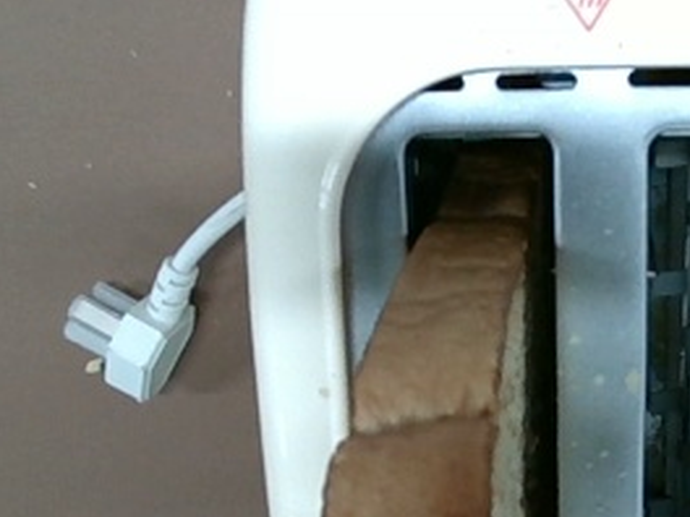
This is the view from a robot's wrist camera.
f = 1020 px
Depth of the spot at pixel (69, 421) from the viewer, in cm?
38.6
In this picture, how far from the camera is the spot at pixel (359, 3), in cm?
16.7
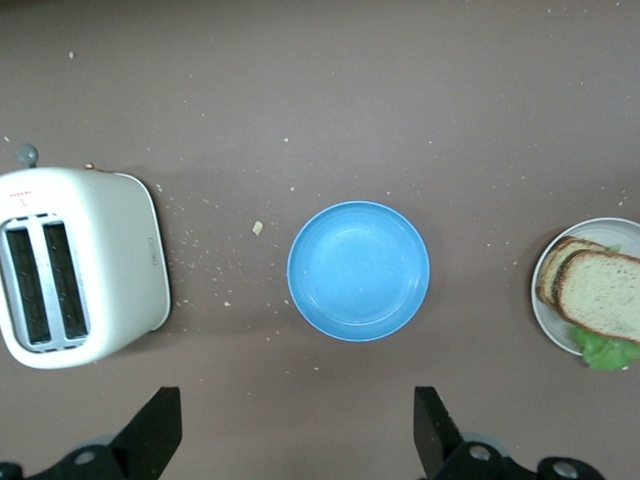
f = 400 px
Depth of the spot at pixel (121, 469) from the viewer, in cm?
10.3
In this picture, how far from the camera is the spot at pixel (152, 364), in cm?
59.9
